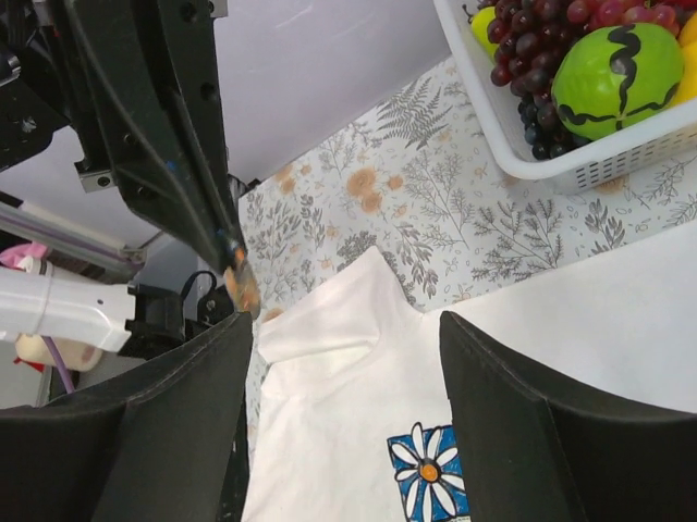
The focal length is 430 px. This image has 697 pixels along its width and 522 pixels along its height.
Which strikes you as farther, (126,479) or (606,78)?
(606,78)

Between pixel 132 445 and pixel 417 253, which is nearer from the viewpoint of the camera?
pixel 132 445

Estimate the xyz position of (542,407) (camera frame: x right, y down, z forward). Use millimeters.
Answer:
(31, 23, 69)

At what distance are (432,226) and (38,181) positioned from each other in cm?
64.2

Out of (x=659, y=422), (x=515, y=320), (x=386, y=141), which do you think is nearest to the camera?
(x=659, y=422)

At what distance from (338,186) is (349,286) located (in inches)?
6.35

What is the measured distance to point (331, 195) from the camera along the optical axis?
1.961 ft

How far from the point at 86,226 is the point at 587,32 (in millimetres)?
825

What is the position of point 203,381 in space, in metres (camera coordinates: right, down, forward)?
(-0.033, 0.026, 0.097)

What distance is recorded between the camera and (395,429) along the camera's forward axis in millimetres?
410

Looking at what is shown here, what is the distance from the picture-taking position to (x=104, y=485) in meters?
0.062

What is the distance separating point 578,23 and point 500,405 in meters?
0.409

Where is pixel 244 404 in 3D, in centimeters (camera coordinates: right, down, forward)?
(-13.1, 17.3, 53.4)

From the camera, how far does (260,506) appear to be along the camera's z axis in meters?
0.457

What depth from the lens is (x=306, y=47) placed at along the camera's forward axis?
1.944 ft

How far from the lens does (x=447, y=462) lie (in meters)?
0.373

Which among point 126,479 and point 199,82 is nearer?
point 126,479

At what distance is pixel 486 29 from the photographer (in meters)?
0.440

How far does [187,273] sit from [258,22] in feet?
1.334

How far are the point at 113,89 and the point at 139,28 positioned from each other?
0.100 ft

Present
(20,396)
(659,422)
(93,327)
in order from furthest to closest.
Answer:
(20,396), (93,327), (659,422)

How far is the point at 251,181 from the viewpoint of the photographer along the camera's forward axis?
2.560ft

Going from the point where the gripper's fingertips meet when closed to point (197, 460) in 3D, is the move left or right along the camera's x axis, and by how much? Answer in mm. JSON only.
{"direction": "left", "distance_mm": 32}

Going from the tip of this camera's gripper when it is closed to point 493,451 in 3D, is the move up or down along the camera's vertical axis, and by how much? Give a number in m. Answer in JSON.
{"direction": "down", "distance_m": 0.021}

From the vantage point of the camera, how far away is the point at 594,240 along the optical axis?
378mm

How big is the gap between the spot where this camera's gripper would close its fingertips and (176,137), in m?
0.113

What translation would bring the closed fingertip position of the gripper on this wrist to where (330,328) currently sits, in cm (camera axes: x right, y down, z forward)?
(-2.0, 5.4, 34.8)
